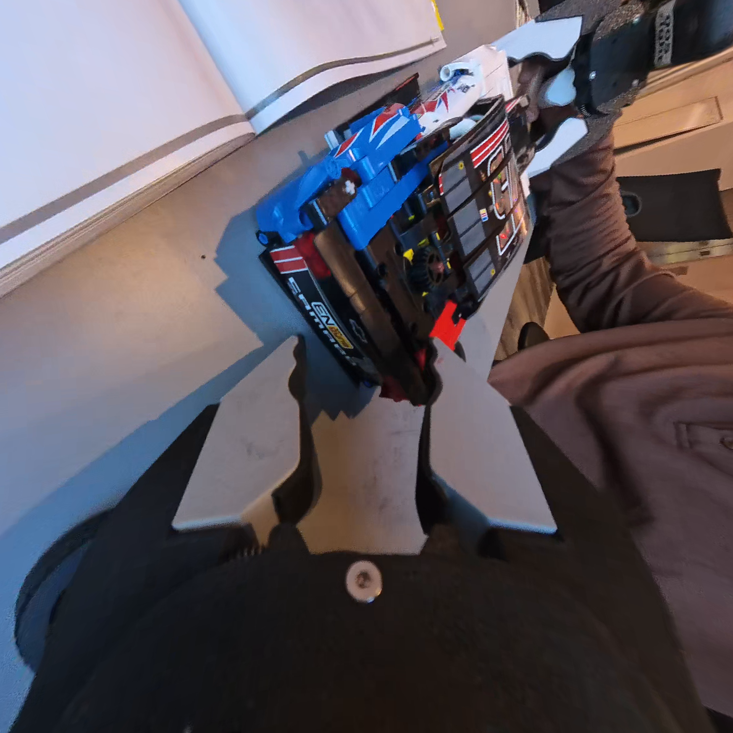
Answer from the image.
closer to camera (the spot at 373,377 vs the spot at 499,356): The spot at 373,377
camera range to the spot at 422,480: 74 mm
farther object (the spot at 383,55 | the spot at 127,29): The spot at 383,55
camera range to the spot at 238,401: 93 mm
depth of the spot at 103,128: 75 mm
